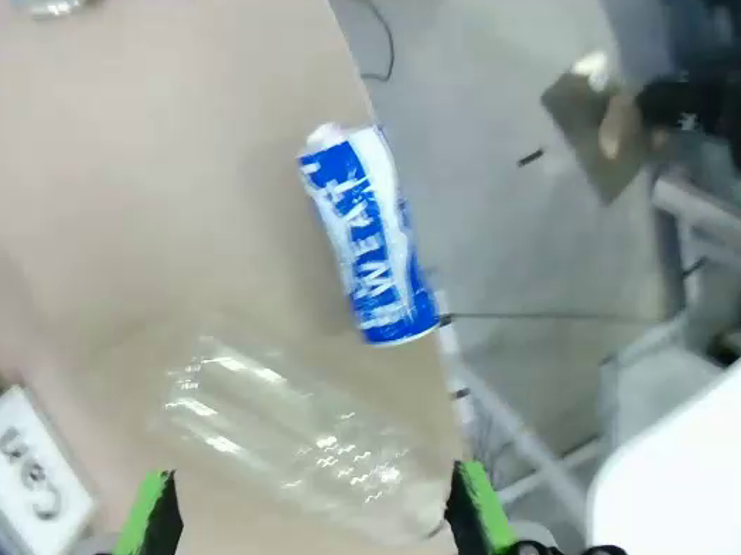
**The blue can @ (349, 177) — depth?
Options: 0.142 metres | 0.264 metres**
0.264 metres

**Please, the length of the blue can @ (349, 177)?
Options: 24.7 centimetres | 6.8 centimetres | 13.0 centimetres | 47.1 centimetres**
13.0 centimetres

